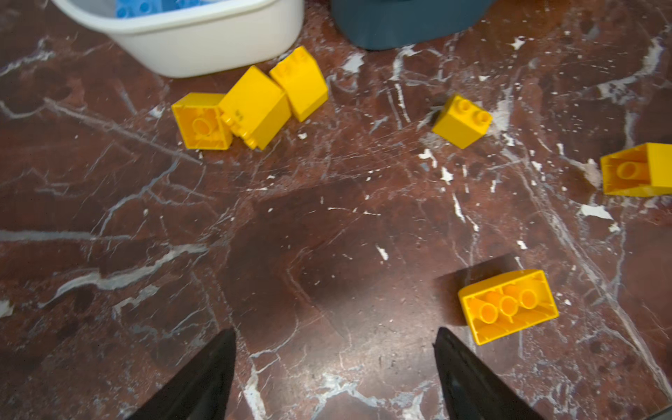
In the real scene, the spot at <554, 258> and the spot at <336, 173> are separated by 19.4 centimeters, point to point.
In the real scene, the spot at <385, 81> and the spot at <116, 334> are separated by 28.6 centimeters, point to point.
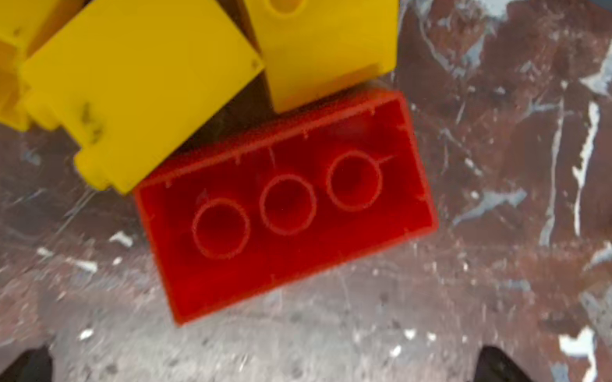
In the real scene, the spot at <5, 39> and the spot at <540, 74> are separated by 13.5 centimeters, point to point.
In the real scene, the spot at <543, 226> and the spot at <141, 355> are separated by 11.6 centimeters, point to point.
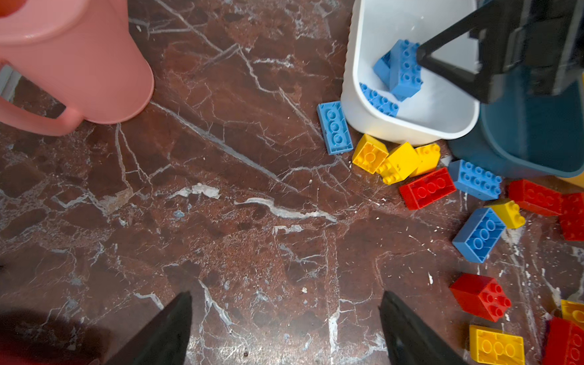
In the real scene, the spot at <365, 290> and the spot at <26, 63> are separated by 36.4 centimeters, point to point.
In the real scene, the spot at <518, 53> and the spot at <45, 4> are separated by 32.1 centimeters, point to point.
